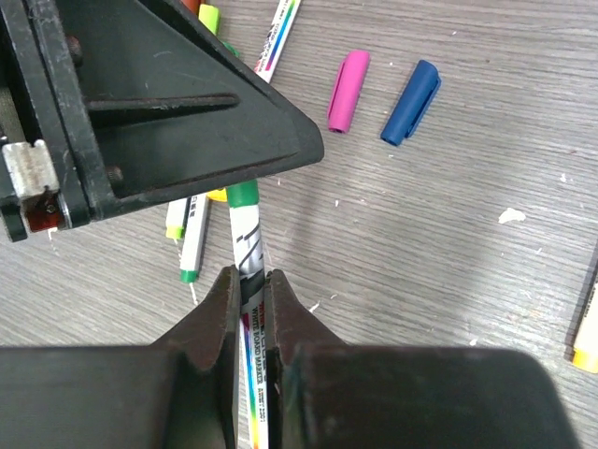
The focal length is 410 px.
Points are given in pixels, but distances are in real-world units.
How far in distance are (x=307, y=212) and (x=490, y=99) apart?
0.105 metres

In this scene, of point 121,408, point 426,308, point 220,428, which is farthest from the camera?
point 426,308

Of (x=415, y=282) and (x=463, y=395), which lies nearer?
(x=463, y=395)

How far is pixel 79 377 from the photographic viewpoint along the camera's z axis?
0.031m

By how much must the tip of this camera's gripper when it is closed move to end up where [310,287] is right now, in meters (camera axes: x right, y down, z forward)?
(0.023, 0.014, 0.072)

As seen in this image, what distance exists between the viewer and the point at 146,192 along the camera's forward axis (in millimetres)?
88

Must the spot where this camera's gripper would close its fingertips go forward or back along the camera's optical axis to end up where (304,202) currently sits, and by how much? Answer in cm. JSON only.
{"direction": "forward", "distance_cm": 7.5}

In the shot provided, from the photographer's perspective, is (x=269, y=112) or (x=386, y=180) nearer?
(x=269, y=112)

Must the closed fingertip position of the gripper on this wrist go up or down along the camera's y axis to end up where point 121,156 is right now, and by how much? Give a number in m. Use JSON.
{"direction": "up", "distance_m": 0.037}

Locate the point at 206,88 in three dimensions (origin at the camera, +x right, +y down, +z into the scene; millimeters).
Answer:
(-26, -38, 112)

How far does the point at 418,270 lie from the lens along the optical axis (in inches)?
8.20

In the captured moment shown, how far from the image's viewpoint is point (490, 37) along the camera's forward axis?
207mm

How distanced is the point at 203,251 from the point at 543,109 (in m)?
0.188

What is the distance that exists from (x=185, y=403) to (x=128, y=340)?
0.771 feet

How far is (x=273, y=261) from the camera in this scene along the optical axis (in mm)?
226

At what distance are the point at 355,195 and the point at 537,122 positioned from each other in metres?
0.090

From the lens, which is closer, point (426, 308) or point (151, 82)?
point (151, 82)

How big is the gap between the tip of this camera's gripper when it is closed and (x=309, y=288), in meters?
0.077

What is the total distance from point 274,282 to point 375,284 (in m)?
0.102

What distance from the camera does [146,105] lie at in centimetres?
9.4

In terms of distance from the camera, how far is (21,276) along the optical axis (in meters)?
0.268

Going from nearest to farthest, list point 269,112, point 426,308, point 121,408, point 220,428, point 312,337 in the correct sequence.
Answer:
point 121,408 < point 220,428 < point 312,337 < point 269,112 < point 426,308

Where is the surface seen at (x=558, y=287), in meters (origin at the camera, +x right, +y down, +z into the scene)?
(0.117, 0.029, 0.194)

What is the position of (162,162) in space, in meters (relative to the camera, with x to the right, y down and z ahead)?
(-0.036, -0.016, 0.102)

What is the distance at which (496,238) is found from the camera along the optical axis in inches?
7.92

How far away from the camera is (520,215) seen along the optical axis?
19.9 centimetres

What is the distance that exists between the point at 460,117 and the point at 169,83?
0.154 m
